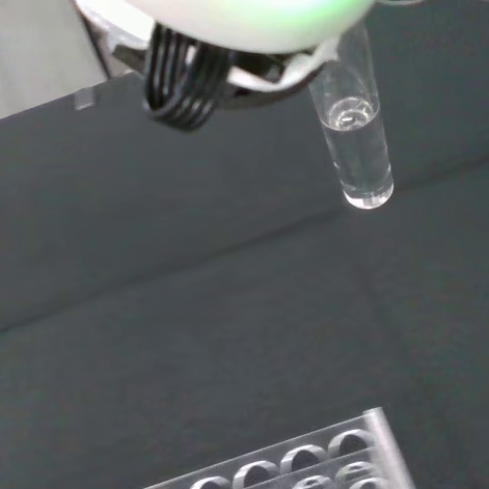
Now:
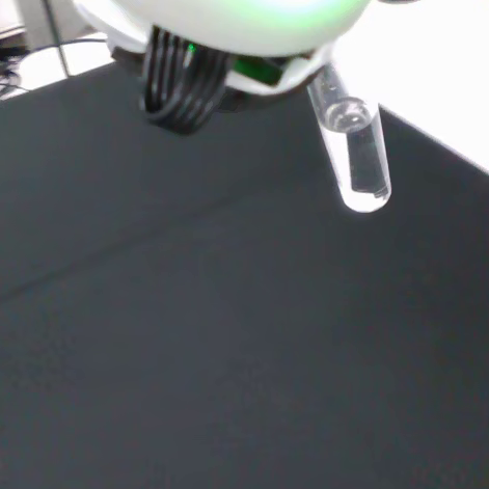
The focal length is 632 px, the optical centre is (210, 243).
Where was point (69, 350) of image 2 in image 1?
[479, 256]
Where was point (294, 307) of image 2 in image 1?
out of view
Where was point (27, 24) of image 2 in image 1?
out of view
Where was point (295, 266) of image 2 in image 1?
out of view
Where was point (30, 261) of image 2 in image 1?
[413, 159]
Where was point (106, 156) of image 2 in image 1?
[485, 50]
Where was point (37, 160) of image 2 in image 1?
[402, 55]
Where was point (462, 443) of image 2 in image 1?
out of view
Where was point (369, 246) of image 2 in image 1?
out of view
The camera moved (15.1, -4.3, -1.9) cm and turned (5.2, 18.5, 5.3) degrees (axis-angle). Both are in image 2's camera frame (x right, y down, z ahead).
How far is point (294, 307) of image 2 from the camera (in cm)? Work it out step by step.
Match in image 1: out of view, so can't triangulate
Depth ≈ 51.7 cm
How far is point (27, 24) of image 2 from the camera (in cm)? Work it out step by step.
Match in image 1: out of view, so can't triangulate
Depth ≈ 232.0 cm
